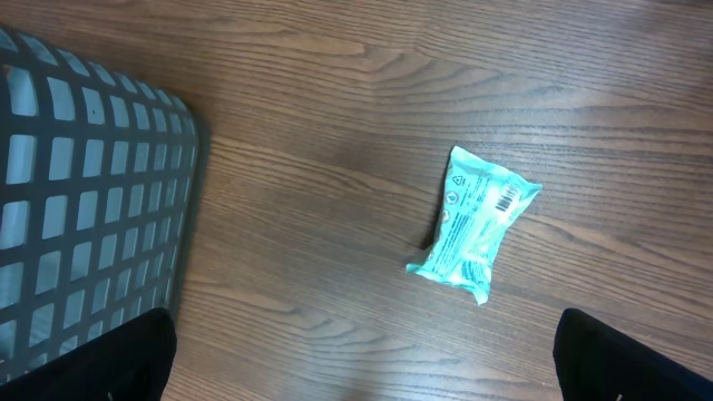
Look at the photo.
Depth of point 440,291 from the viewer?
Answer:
369 millimeters
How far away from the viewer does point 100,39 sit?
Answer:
410 millimeters
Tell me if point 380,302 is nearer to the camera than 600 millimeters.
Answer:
Yes
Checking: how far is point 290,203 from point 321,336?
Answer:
152 millimeters
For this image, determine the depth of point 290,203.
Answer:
389 millimeters
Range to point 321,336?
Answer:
401 millimeters
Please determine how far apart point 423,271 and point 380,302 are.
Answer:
68 millimeters
